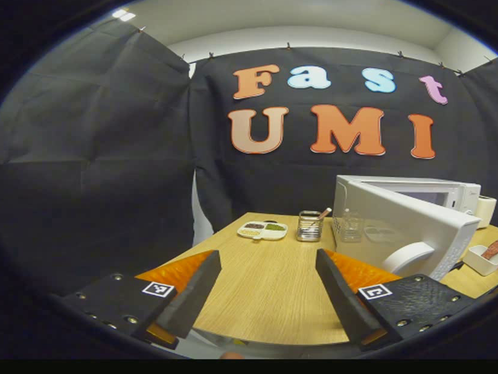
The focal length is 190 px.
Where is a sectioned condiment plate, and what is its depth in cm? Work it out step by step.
Position in the image: (257, 229)
Endpoints: (239, 228), (286, 232)
Apparent size = sqrt((286 - 239)**2 + (232 - 228)**2) = 47 px
Physical size ~ 16.3 cm
Distance = focal length * physical size / apparent size = 190 * 16.3 / 47 = 65.9 cm
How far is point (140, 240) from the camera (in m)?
0.690
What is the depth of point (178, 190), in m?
0.981
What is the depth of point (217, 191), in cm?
110.9
